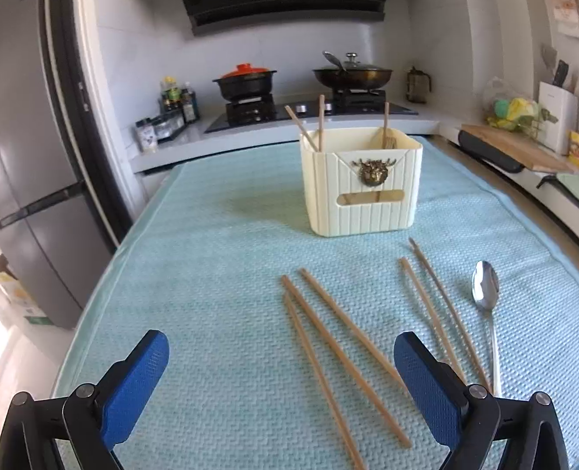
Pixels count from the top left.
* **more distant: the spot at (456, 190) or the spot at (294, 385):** the spot at (456, 190)
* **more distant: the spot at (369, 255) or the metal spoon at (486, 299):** the spot at (369, 255)
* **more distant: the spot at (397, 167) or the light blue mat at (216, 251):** the light blue mat at (216, 251)
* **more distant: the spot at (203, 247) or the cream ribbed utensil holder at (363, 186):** the spot at (203, 247)
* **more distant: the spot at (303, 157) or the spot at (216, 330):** the spot at (303, 157)
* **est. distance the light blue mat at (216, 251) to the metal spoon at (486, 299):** 35.8 centimetres
